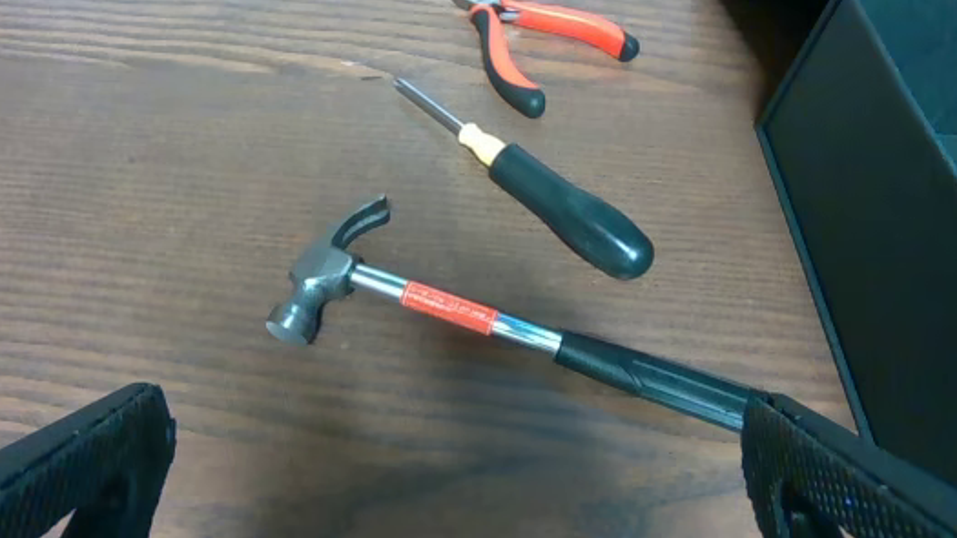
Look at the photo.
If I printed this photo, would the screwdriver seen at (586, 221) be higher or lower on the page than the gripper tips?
higher
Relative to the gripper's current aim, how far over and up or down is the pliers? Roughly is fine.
right 19 mm, then up 30 mm
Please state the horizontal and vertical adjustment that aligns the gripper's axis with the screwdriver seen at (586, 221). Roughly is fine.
right 49 mm, then down 32 mm
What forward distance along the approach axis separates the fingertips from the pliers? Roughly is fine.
roughly 267 mm
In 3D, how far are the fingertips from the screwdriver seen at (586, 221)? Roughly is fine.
roughly 148 mm
